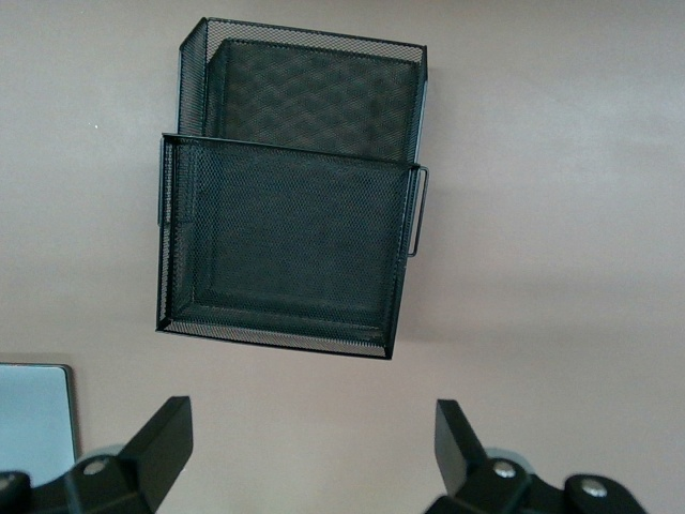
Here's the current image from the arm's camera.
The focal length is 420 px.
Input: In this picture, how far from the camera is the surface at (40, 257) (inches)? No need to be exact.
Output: 22 inches
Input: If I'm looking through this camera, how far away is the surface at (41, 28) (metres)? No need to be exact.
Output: 0.52 metres
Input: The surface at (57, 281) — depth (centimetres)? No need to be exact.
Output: 58 centimetres
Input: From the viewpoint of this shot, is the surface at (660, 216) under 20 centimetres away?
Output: no
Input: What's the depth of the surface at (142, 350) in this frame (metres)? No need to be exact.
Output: 0.59 metres
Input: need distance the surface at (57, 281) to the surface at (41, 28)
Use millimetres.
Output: 327 millimetres
